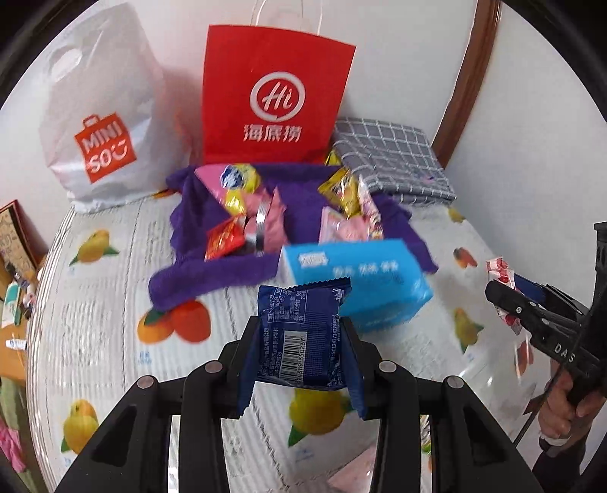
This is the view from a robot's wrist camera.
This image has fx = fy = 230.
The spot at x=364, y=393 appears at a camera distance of 6.8cm.
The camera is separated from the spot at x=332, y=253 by 22.7cm.
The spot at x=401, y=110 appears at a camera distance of 48.6cm.
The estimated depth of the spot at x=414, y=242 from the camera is 30.7cm.
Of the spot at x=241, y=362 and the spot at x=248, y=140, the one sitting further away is the spot at x=248, y=140.
